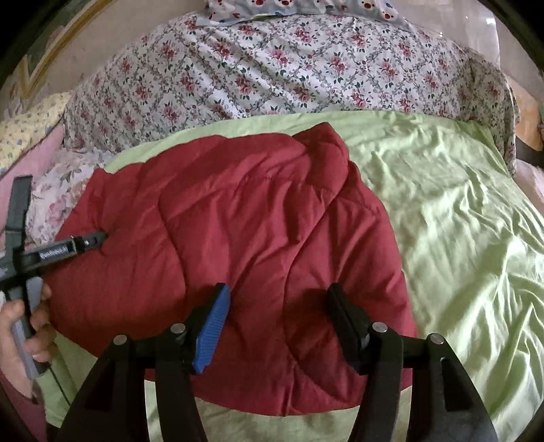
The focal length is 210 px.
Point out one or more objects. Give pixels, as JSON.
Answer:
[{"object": "green sheet", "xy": [459, 221]}]

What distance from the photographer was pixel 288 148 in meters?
0.199

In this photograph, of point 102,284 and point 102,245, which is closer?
point 102,284

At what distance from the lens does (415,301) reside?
0.503ft

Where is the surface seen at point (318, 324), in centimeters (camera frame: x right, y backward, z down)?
(2.3, -10.2, 4.9)

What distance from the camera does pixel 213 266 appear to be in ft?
0.430

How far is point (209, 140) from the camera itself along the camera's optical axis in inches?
9.83

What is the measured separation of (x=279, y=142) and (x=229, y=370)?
0.685 ft

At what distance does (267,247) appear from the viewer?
5.30 inches

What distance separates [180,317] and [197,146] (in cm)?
21.2

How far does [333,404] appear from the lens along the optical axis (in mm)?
78

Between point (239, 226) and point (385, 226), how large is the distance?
0.103 metres

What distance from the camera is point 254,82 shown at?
1.343ft

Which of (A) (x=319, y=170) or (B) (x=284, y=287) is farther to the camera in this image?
(A) (x=319, y=170)

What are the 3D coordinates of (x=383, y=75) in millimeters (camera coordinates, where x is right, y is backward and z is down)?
(286, -384, -417)

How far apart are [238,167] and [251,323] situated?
134 millimetres

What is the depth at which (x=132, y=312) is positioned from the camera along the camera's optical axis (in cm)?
11.5

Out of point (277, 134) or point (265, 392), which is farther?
point (277, 134)
